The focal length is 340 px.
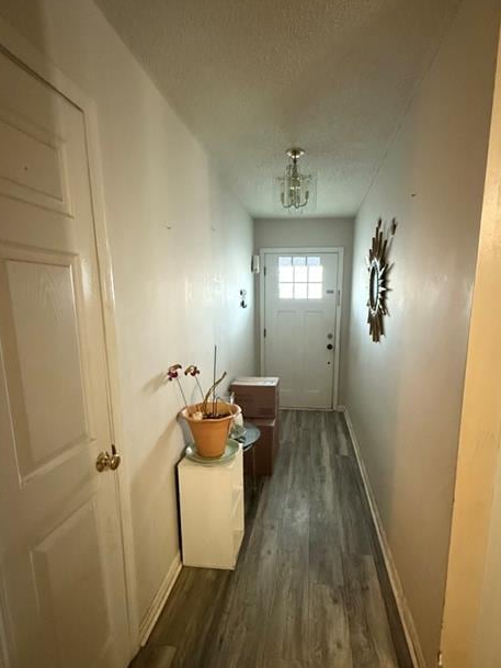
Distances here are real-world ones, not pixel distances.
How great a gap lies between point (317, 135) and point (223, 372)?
5.87 ft

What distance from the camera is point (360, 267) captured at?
11.7 feet

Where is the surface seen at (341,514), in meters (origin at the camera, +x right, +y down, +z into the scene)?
(0.64, 1.28, 2.29)

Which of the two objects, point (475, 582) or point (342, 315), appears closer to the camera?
point (475, 582)

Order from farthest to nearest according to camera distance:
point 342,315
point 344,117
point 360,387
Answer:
point 342,315
point 360,387
point 344,117

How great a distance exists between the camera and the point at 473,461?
1026mm

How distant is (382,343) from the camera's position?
2275 mm

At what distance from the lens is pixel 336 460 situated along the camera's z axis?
3074 millimetres

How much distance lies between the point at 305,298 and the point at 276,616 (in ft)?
11.2

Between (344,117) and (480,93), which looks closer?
(480,93)

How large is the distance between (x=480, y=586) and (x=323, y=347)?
3403 millimetres

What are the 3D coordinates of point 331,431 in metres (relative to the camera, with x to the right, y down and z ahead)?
(0.92, 1.11, 3.75)

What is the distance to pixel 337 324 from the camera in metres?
4.35

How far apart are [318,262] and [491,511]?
3.59m

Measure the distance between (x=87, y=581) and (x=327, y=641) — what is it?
1074 mm

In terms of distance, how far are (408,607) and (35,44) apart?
2429mm

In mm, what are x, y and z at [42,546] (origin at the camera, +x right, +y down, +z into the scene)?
(-573, 594, 952)

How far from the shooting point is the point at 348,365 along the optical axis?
13.7 feet

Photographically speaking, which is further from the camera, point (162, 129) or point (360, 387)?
point (360, 387)

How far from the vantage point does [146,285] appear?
158 centimetres

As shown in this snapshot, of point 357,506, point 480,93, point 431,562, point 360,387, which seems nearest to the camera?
point 480,93

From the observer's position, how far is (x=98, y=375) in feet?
4.01

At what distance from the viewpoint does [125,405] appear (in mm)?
1393
